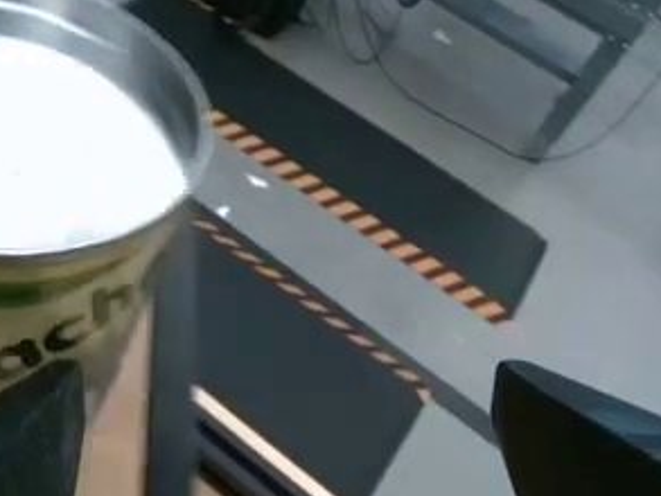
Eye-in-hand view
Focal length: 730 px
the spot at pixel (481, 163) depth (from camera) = 2.39 m
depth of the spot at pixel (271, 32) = 2.43 m
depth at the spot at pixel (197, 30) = 2.28 m
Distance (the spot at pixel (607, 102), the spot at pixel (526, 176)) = 0.90 m
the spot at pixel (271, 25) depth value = 2.40 m
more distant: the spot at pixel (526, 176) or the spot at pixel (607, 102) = The spot at pixel (607, 102)
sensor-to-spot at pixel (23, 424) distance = 0.08 m
